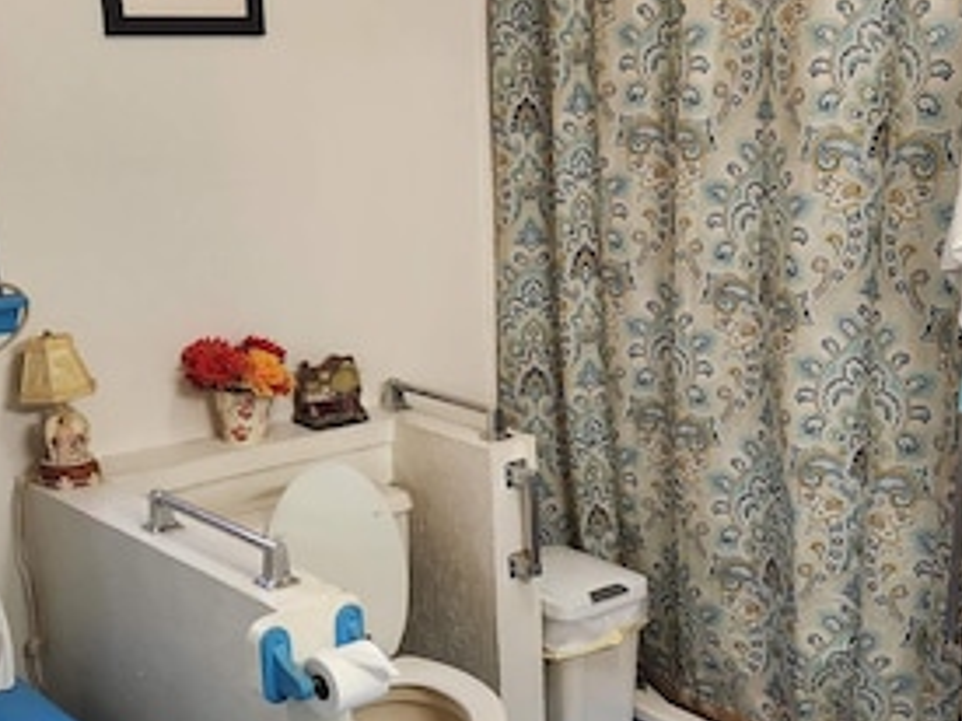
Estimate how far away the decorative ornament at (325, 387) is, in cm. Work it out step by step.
Endpoints: (330, 354), (330, 429)
Actual span ≈ 16.0 cm
Span in the image = 429 - 354 = 75 px
Focal length ≈ 1440 px
Distance from the camera = focal length · actual span / span in the image = 1440 · 16.0 / 75 = 307.2 cm
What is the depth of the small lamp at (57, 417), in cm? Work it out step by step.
Endpoints: (50, 330), (59, 488)
Actual span ≈ 29.1 cm
Span in the image = √((59 - 50)² + (488 - 330)²) = 158 px
Distance from the camera = focal length · actual span / span in the image = 1440 · 29.1 / 158 = 265.2 cm
